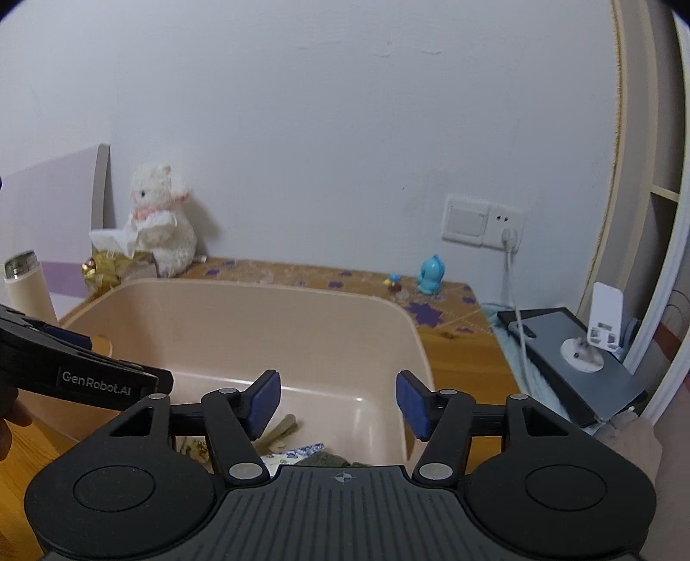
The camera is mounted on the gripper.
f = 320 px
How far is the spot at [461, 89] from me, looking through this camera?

46.6 centimeters

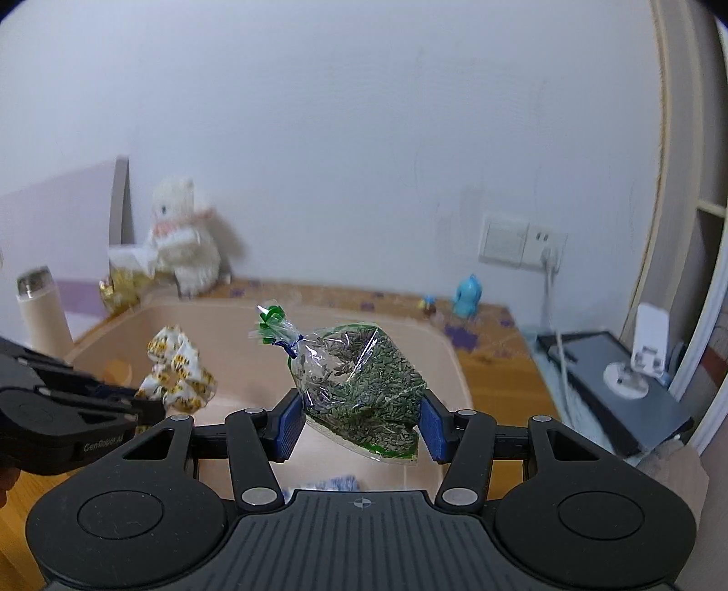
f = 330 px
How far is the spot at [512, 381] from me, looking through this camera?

40.8 centimeters

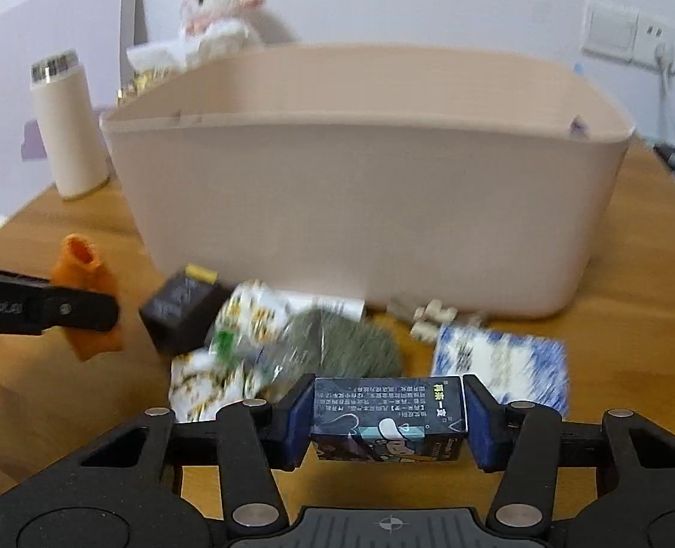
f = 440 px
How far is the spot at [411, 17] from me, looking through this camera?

60.8 centimeters

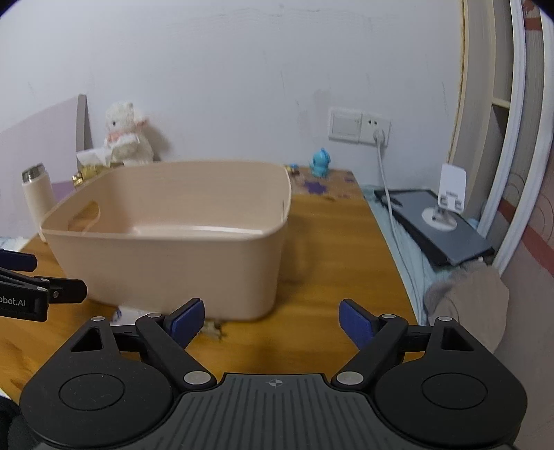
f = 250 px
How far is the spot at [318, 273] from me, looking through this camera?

33.7 centimeters

